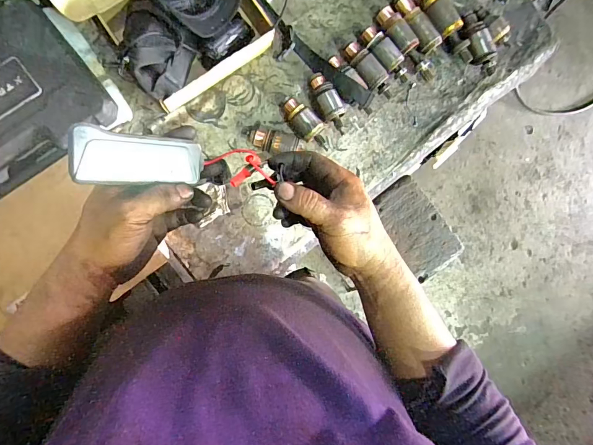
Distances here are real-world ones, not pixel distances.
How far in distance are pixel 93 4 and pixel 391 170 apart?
0.670 meters

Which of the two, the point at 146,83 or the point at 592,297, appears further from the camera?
the point at 592,297

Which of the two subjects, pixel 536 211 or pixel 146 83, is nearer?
pixel 146 83

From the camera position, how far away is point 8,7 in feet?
2.226

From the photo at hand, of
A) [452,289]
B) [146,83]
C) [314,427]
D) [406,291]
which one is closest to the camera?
[314,427]

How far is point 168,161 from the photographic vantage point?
351 millimetres

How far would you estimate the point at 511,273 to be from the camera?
147.3 cm

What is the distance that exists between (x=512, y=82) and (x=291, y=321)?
909 mm

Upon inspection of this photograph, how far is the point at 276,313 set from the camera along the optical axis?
0.962ft

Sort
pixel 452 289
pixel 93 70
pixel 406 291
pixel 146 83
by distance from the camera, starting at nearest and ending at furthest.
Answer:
pixel 406 291, pixel 146 83, pixel 93 70, pixel 452 289

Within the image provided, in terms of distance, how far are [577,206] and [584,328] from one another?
1.604 feet

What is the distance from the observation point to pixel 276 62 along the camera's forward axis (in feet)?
2.653

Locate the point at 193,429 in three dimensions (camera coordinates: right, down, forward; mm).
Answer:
(-59, 118, 213)

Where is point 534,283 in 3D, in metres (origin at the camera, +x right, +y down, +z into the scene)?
(0.939, 0.241, 1.483)

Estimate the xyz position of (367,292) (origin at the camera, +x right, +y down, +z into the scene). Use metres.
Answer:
(0.070, 0.068, 0.367)

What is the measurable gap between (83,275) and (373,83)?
69.0 cm

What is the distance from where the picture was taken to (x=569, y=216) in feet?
4.984

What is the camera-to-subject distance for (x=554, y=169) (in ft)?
4.995

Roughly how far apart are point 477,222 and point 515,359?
22.06 inches

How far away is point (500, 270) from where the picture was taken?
4.812 ft

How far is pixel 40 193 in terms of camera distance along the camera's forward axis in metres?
0.655

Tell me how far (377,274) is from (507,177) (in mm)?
1388

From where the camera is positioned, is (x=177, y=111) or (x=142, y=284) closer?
(x=142, y=284)
